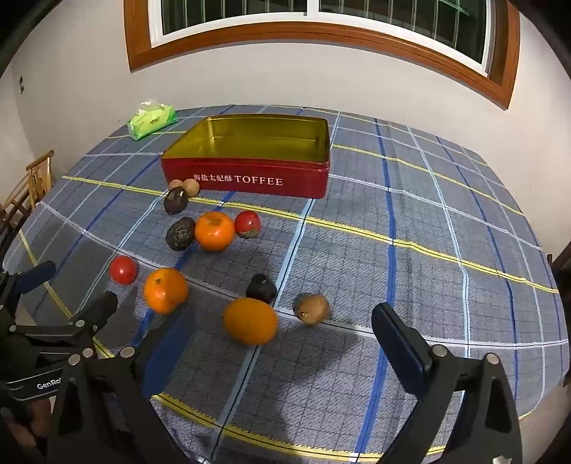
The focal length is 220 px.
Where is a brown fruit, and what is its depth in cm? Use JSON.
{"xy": [310, 306], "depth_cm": 16.3}
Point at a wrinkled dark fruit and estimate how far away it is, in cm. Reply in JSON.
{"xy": [179, 237], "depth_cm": 20.1}
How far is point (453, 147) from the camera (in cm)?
47.1
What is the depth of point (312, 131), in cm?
36.9
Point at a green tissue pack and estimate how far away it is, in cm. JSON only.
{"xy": [153, 115], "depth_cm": 43.5}
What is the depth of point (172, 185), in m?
0.262
